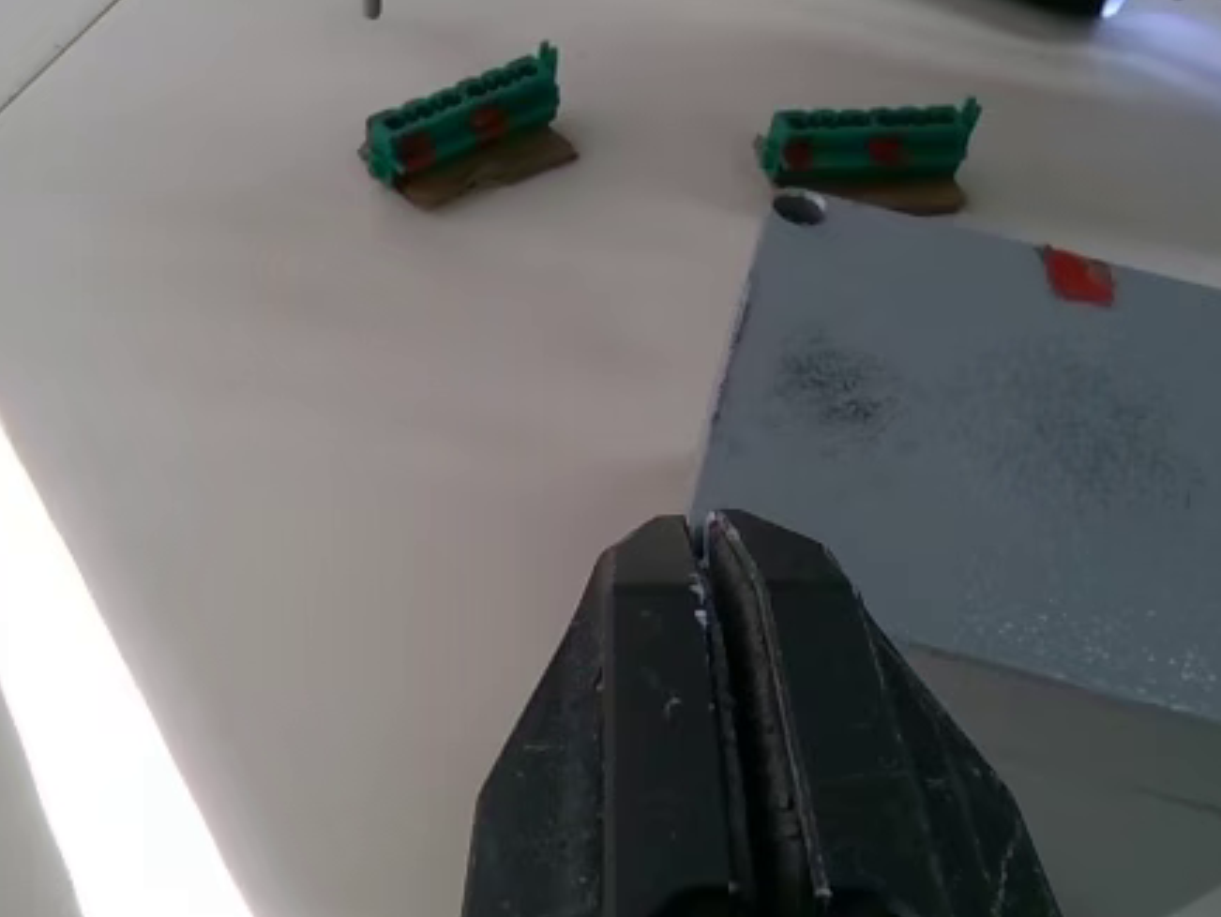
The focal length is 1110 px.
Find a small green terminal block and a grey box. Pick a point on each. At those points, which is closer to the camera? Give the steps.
Small green terminal block: at (510, 99), depth ≈ 23.1 cm
Grey box: at (1078, 499), depth ≈ 12.2 cm
Compare the depths: 12.2 < 23.1
Answer: grey box
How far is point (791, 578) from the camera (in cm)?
7.9
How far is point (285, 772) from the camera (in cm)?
15.1
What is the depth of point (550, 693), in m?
0.074
